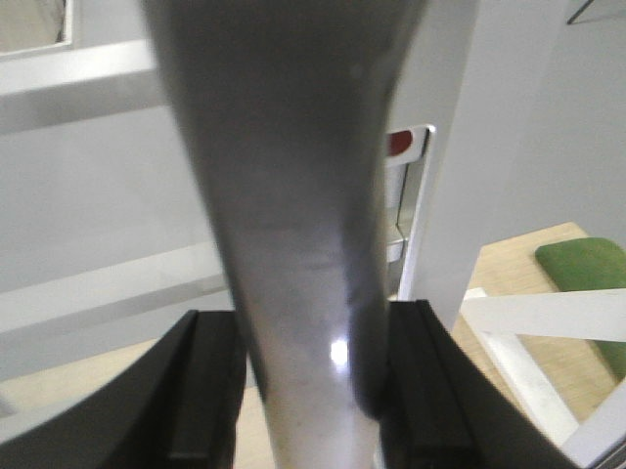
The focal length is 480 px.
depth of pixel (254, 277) Approximately 7.1 centimeters.
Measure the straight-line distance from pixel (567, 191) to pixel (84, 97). Approximately 164.0 centimeters.
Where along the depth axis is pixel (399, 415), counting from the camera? Approximately 8.3 centimeters.
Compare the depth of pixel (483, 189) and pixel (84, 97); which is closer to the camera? Pixel (84, 97).
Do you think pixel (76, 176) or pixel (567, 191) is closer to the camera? Pixel (76, 176).
